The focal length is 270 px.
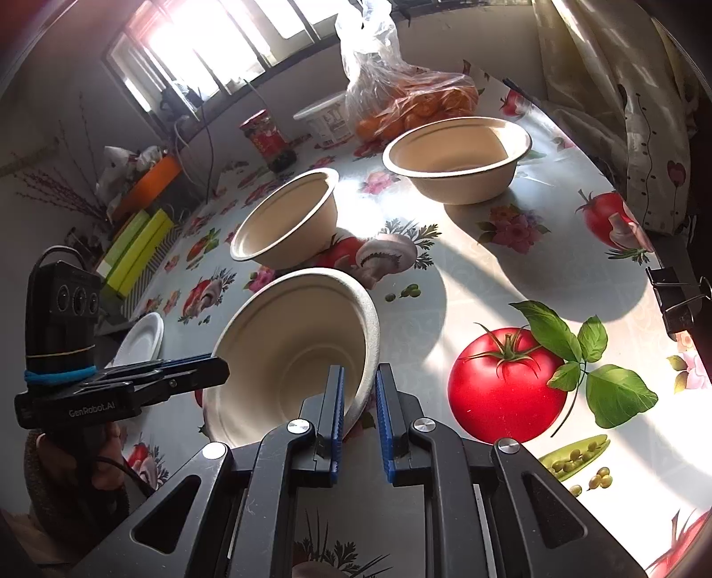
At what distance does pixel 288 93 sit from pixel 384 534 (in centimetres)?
76.9

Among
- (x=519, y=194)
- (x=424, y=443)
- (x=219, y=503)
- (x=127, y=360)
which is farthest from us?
(x=127, y=360)

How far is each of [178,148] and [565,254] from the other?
37.74 inches

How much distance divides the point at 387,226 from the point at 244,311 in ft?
0.483

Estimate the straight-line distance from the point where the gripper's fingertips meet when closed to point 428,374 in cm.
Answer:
4.9

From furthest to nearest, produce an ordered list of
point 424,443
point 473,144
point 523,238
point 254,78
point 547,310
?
point 254,78, point 473,144, point 523,238, point 547,310, point 424,443

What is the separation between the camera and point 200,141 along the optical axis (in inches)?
24.07

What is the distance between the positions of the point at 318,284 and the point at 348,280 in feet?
0.096

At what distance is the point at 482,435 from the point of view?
0.119 meters

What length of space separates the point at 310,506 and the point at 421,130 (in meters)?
0.333

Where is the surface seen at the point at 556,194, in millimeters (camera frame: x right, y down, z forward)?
(176, -95, 179)

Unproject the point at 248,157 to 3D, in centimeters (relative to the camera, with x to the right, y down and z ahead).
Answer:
(-30.9, -41.9, 66.7)

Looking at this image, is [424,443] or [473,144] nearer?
[424,443]

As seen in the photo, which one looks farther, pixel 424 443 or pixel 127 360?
pixel 127 360

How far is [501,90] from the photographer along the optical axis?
291mm

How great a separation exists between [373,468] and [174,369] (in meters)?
0.137

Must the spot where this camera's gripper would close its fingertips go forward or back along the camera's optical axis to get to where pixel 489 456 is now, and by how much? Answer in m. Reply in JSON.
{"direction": "back", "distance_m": 0.066}

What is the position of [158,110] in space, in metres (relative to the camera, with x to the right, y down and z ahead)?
(-0.638, -0.621, 0.545)

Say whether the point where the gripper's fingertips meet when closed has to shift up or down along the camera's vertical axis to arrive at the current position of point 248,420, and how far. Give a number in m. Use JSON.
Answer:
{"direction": "down", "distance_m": 0.044}

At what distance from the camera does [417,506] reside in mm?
111

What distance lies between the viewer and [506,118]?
277 millimetres

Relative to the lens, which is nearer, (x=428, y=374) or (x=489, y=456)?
(x=489, y=456)

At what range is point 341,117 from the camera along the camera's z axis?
0.423 m

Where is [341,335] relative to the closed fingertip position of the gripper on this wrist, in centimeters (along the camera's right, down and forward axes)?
(-1.0, -1.5, 5.2)

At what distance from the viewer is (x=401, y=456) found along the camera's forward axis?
0.068m

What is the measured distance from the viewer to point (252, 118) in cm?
42.1

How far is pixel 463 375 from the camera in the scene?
0.143 m
